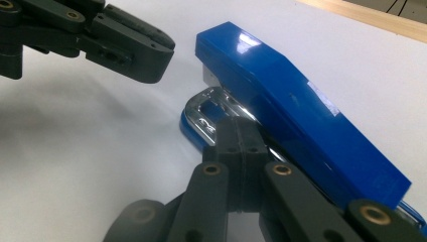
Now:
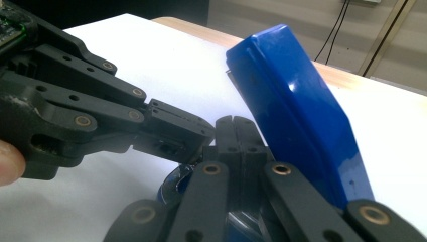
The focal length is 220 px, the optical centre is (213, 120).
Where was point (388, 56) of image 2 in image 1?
out of view
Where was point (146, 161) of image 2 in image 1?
[175, 89]
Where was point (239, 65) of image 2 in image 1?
moved
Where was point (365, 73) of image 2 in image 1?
out of view
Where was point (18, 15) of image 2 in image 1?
out of view
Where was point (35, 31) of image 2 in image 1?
out of view
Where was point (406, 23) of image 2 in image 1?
out of view
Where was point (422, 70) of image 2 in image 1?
out of view
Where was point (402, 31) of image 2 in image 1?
out of view
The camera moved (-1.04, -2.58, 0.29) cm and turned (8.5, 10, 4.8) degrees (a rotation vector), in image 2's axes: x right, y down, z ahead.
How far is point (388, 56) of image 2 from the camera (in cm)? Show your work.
Match in image 1: out of view, so can't triangulate
Depth ~ 109.9 cm
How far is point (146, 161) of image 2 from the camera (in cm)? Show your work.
Match in image 1: (175, 89)
Lens distortion: small
Without the rotation = (175, 89) rotated by (-8.5, -10, -4.8) degrees = (133, 126)
Shift in y = 126 - 161 = -35 px
Pixels from centre = 126 - 120 = 6 px
Depth = (focal length * move down - pixels from centre * move ahead) / shift = (220 * (-2.58) - 6 * 0.29) / (-35) = (-567.6 - 1.74) / (-35) = -569.34 / (-35) = 16.3 cm
